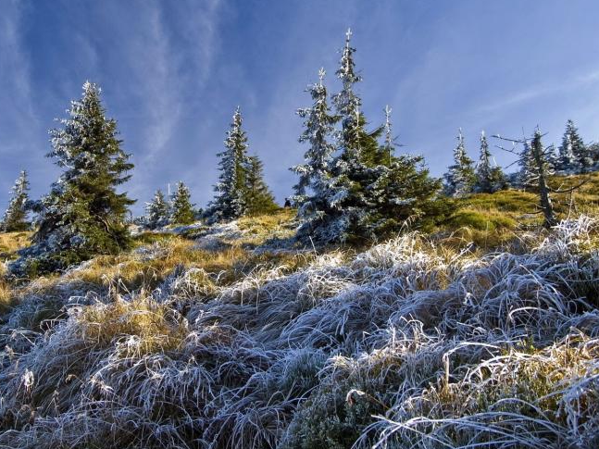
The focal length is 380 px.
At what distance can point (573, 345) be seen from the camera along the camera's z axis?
110 inches

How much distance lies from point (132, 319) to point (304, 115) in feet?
48.3

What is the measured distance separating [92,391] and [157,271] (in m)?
4.70

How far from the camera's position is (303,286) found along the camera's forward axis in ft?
16.3

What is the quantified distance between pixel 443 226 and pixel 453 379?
1334 centimetres

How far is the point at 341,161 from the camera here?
14.8 meters

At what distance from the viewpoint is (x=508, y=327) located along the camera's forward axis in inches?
130

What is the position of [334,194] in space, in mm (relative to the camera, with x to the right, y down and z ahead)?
(1110, -1032, 13733)

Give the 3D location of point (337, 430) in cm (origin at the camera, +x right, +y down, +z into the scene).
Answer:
(19, 115, 221)

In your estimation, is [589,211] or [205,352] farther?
[589,211]

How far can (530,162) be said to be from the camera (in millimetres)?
9585

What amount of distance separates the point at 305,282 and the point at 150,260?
537cm

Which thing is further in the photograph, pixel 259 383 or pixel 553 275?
pixel 553 275

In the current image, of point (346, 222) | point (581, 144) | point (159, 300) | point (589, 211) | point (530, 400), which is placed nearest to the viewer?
point (530, 400)

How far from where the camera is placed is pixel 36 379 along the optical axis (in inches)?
139

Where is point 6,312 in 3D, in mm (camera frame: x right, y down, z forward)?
(-5620, 1688, 6582)

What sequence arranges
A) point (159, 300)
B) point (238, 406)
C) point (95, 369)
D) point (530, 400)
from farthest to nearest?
point (159, 300) → point (95, 369) → point (238, 406) → point (530, 400)

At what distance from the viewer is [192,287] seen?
19.2ft

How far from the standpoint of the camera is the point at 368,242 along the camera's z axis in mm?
13354

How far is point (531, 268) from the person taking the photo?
423 cm

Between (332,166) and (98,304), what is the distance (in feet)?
37.6

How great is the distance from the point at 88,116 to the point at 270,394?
18613mm

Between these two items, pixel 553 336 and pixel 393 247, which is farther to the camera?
pixel 393 247
